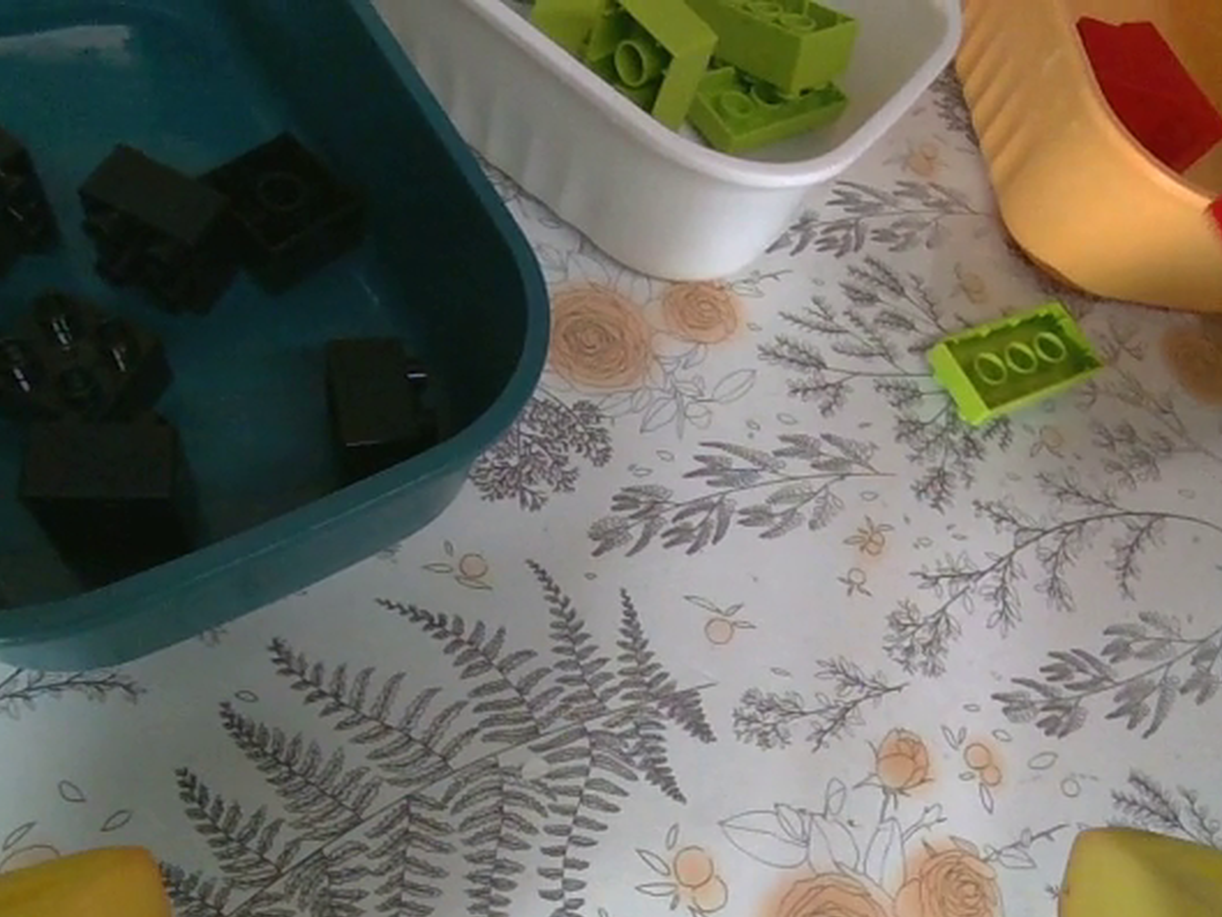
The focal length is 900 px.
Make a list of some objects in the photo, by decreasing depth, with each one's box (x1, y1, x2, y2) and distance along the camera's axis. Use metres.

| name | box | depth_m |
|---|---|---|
| green toy brick | [688, 67, 848, 155] | 0.327 |
| green toy brick | [929, 303, 1102, 425] | 0.320 |
| green toy brick | [584, 0, 716, 129] | 0.273 |
| white plastic bin | [374, 0, 961, 279] | 0.267 |
| black toy brick | [203, 134, 365, 293] | 0.251 |
| black toy brick | [81, 146, 238, 314] | 0.229 |
| black toy brick | [326, 337, 437, 485] | 0.223 |
| black toy brick | [18, 418, 196, 587] | 0.200 |

